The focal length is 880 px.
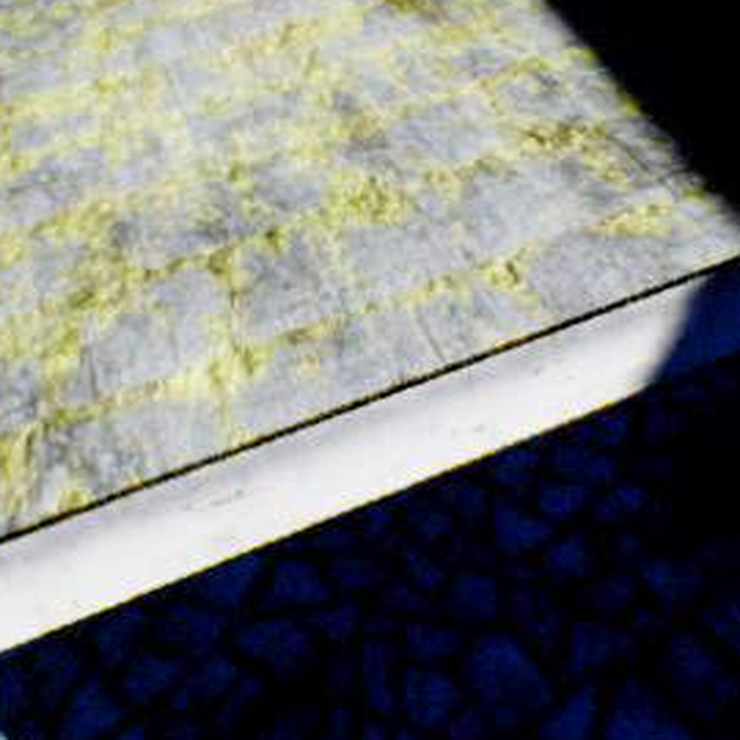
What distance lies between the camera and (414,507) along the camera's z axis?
18.8 feet

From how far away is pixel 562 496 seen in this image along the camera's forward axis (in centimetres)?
554

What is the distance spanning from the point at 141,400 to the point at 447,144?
1.10m

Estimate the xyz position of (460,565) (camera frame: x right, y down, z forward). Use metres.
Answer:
(0.51, 1.04, 5.32)

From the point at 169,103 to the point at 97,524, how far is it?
1.45 metres

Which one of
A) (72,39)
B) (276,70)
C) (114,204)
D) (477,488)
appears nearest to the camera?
(114,204)

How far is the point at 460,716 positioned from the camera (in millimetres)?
4650

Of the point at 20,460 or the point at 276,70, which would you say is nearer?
the point at 20,460

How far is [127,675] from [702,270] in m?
4.24

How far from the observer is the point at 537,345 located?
206 cm

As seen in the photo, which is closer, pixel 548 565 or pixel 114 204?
pixel 114 204

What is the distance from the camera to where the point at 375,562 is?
17.9 feet

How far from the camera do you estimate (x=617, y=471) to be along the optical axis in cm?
560

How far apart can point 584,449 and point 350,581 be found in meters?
1.67

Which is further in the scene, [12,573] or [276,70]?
[276,70]

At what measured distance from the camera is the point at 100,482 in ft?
5.92

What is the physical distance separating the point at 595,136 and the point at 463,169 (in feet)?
1.25

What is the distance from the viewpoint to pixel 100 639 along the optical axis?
5.45m

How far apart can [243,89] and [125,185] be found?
0.56m

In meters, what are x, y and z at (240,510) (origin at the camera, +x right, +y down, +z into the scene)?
(-0.28, 0.29, 2.04)

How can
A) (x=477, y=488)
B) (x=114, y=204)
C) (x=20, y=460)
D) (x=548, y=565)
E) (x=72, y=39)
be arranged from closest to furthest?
(x=20, y=460) → (x=114, y=204) → (x=72, y=39) → (x=548, y=565) → (x=477, y=488)

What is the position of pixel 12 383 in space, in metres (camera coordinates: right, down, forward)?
(-0.80, 0.02, 2.02)

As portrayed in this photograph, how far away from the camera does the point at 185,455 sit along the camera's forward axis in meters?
1.82
